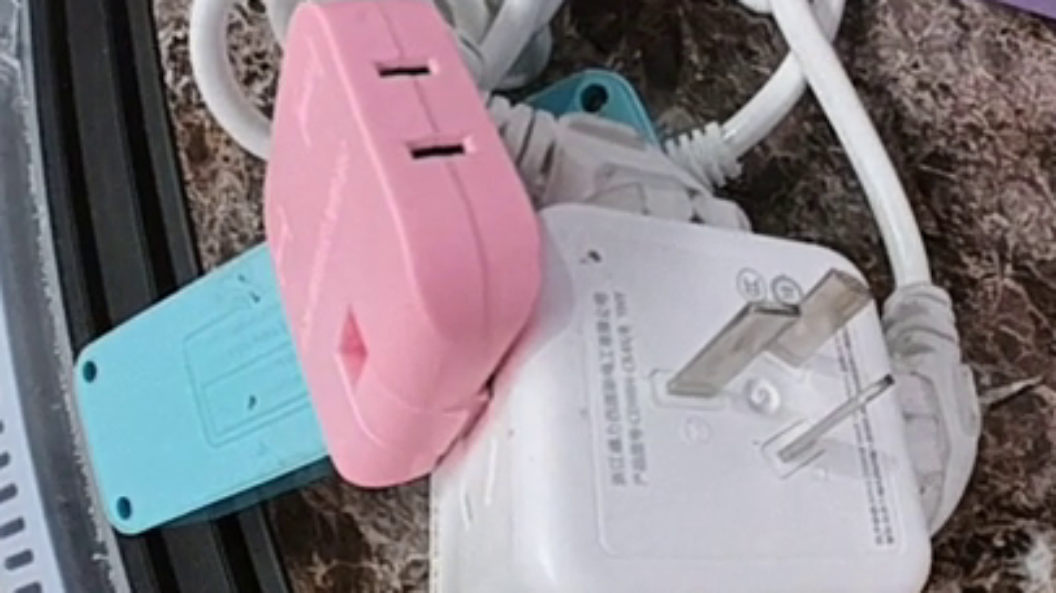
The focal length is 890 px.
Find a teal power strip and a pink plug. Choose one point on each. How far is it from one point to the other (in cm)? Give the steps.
Teal power strip: pixel (196, 396), depth ≈ 18.7 cm
Pink plug: pixel (391, 250), depth ≈ 9.7 cm
Offset in the image plane ≈ 7.2 cm
Depth offset = 18.7 − 9.7 = 9.0 cm
Total distance = √(offset in the image plane² + depth offset²) = √(7.2² + 9.0²) = 11.5 cm
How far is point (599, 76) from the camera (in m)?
0.171
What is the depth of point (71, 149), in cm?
26.2
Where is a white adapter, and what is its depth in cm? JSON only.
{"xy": [667, 446], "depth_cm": 10.0}
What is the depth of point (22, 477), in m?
0.245
